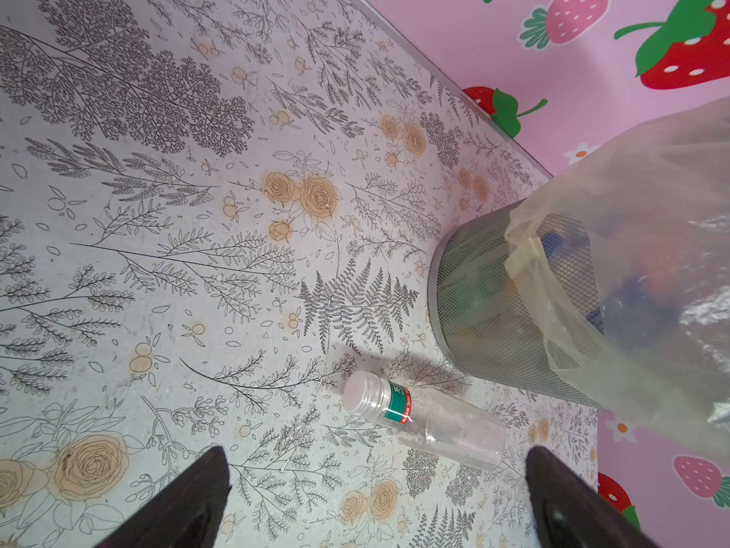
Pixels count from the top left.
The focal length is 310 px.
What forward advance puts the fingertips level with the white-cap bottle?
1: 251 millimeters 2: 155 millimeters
2
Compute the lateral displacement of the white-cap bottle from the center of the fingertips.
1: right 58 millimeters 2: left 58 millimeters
1
